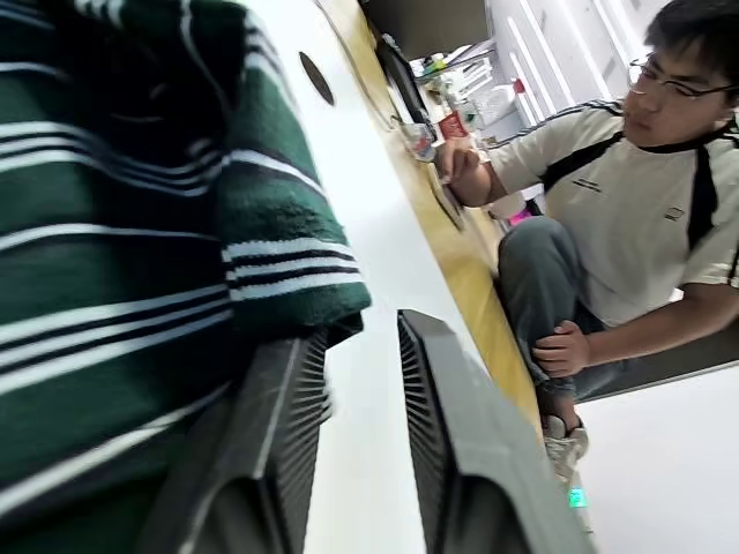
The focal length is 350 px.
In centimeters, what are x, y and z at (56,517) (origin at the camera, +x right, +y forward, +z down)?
(-6.7, 7.4, 4.7)

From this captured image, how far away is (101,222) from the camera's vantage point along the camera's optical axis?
102mm

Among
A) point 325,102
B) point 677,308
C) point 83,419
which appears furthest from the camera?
point 677,308

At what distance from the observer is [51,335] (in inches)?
3.39

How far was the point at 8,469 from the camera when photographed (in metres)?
0.071

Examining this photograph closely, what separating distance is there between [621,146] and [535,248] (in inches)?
11.19

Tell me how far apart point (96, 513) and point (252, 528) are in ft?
0.161

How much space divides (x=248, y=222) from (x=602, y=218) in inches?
36.33

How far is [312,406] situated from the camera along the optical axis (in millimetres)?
75

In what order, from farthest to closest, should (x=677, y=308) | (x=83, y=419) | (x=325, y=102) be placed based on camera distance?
1. (x=677, y=308)
2. (x=325, y=102)
3. (x=83, y=419)

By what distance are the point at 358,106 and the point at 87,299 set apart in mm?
398

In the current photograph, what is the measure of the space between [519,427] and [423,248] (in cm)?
36.7

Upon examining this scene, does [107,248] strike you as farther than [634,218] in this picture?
No

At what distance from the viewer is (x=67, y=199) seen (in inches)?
3.91

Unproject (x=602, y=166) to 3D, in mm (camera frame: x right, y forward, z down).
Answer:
(531, 790, -298)

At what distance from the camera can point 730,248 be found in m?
0.647

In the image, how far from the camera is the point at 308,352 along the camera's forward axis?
7.4 cm

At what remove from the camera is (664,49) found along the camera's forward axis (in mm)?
593

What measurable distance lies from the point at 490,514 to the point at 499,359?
515 mm

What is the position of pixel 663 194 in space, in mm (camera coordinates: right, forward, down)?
(606, 714, -214)

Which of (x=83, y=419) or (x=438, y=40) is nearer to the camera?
(x=83, y=419)

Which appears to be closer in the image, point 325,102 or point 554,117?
point 325,102

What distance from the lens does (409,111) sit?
2.211 feet
